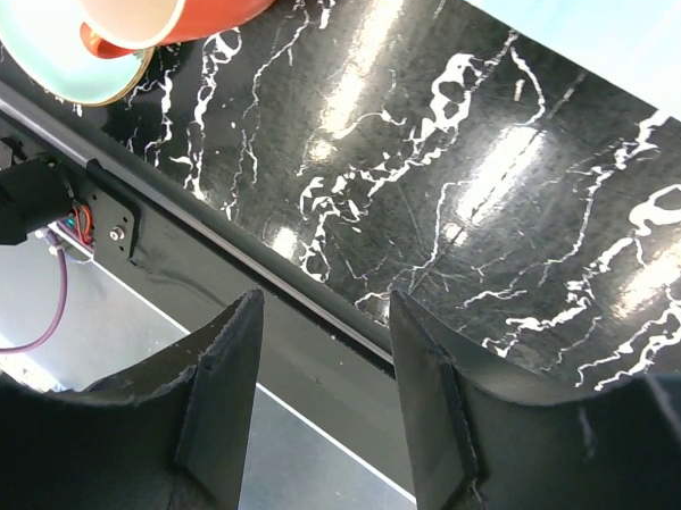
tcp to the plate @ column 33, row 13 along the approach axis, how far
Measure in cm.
29.2 centimeters.
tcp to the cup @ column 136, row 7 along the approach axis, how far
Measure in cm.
14.5 centimeters.
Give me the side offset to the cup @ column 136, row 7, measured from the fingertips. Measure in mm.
Left: 92 millimeters.
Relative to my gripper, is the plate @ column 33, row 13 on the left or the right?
Left.
